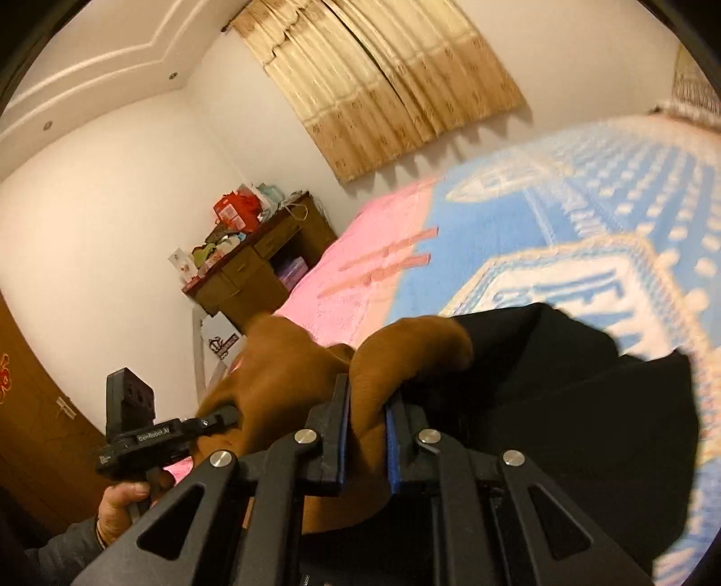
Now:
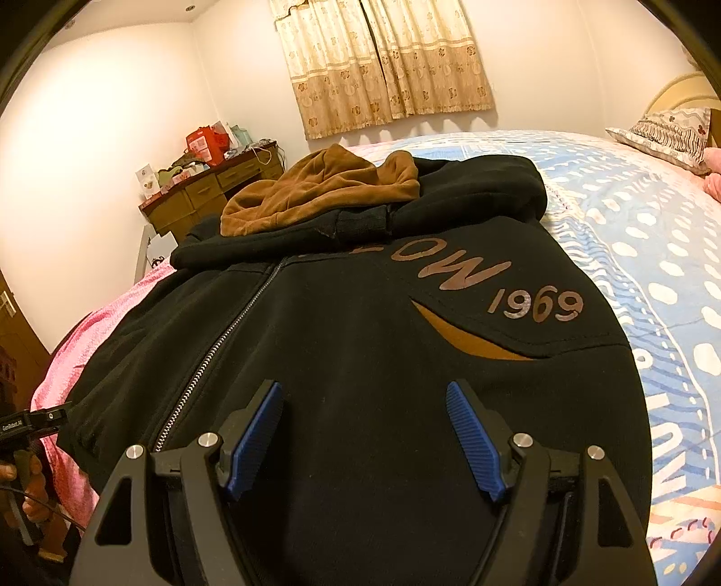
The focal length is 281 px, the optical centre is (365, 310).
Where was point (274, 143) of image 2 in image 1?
[307, 194]
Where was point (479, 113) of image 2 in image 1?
[511, 112]
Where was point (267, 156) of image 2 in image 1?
[303, 210]
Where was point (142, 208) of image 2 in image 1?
[185, 291]
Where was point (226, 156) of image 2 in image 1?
[260, 218]
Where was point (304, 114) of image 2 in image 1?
[329, 157]
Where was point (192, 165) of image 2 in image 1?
[225, 238]
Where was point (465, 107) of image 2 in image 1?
[495, 109]
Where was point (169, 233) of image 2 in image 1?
[220, 313]
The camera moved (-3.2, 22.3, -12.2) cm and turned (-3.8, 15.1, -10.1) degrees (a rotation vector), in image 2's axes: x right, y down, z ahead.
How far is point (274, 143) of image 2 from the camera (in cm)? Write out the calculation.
Match in image 1: (307, 194)
Lens distortion: too large to triangulate
Depth by eye ≈ 188.0 cm
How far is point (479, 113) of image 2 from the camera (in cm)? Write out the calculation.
Match in image 1: (511, 112)
Lens distortion: too large to triangulate
Depth by eye ≈ 141.8 cm
